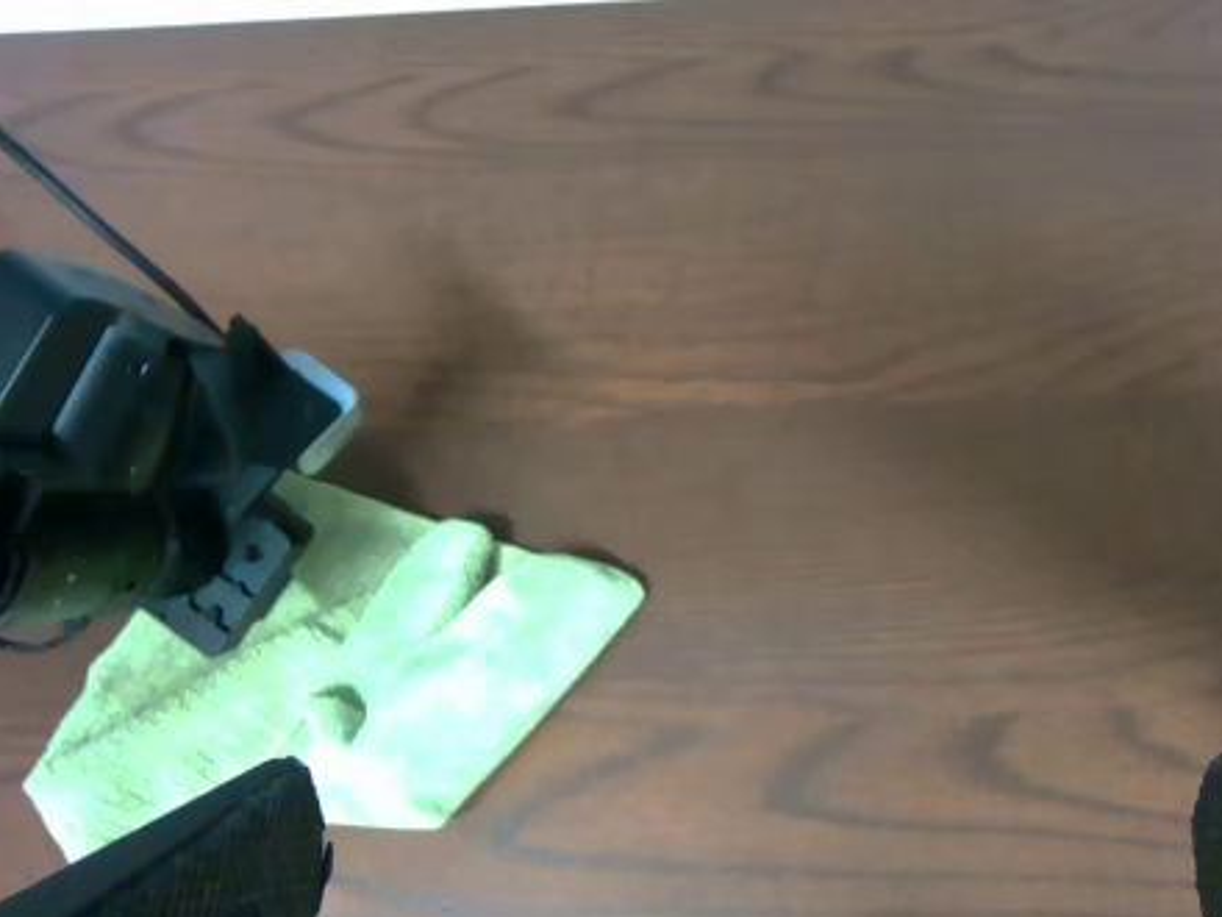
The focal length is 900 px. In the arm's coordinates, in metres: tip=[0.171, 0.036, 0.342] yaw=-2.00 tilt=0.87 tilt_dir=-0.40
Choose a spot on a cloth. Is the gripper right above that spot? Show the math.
Cloth: at (434, 629)
Where the gripper would land: (771, 901)
Offset right in the image ≈ -0.160 m
Offset up in the image ≈ 0.117 m
Image right, in the arm's axes = (cos(yaw), sin(yaw)) = (cos(-2.00), sin(-2.00)) = (-0.416, -0.909)
Image up, in the arm's axes = (-sin(yaw), cos(yaw)) = (0.909, -0.416)
Move = offset right × image right + offset up × image up = -0.160 × (-0.416, -0.909) + 0.117 × (0.909, -0.416) = (0.173, 0.097) m
New position = tip + move = (0.171, 0.036) + (0.173, 0.097) = (0.344, 0.133) m
Distance to move = √(0.173² + 0.097²) = 0.198 m
Lined up (within 0.02 m)? 0.198 ≥ 0.02, so no
